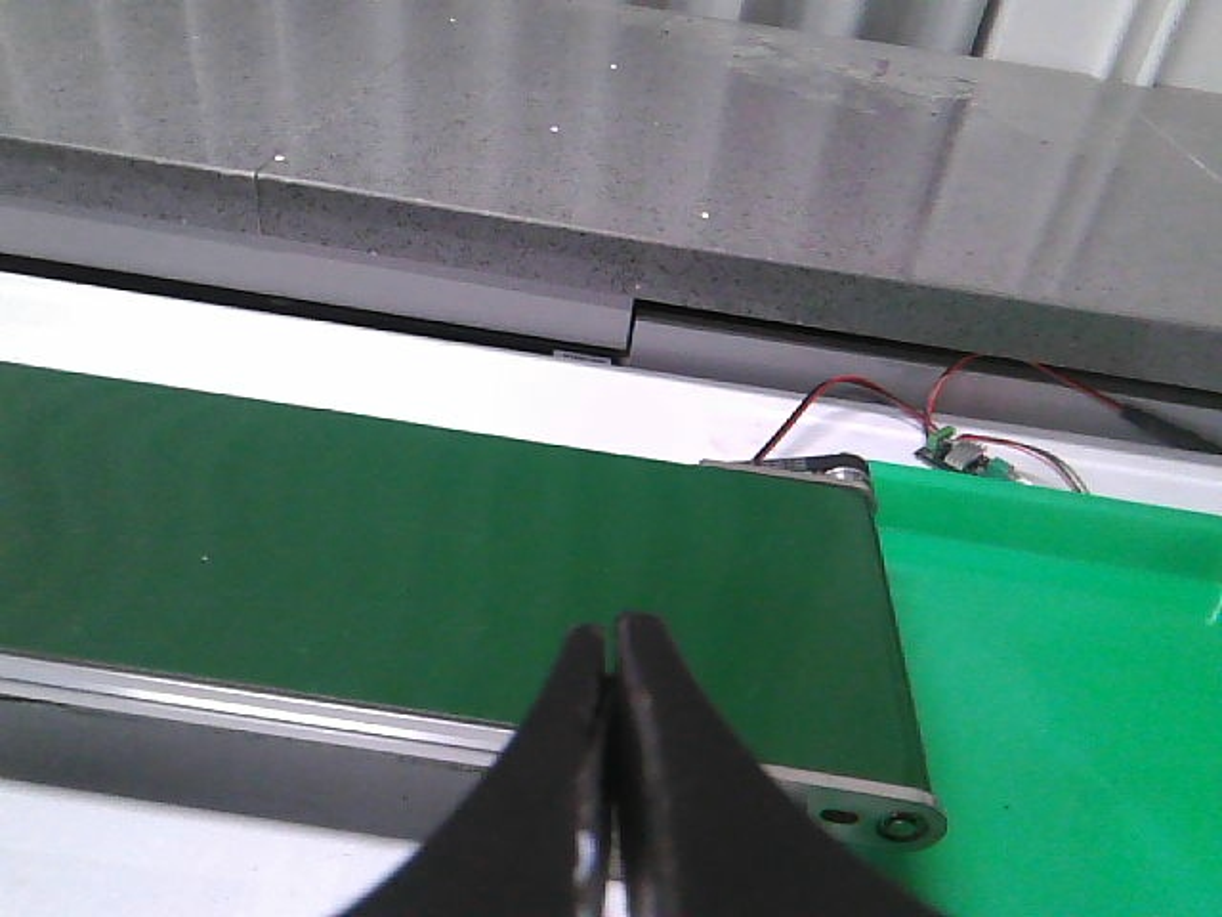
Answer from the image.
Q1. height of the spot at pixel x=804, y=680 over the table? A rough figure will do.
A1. 7 centimetres

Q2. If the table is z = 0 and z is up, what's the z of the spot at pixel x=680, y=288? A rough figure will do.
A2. 7 centimetres

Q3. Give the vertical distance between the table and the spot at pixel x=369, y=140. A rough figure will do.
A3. 9 centimetres

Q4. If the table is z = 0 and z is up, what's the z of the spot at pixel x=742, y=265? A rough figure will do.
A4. 9 centimetres

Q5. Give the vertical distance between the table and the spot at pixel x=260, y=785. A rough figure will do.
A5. 2 centimetres

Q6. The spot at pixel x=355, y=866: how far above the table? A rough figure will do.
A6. 0 centimetres

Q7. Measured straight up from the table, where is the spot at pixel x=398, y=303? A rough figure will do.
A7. 2 centimetres

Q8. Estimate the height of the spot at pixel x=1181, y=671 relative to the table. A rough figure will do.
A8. 0 centimetres

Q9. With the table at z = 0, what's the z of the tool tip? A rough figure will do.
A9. 22 centimetres

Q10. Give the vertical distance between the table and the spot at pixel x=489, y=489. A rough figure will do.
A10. 7 centimetres

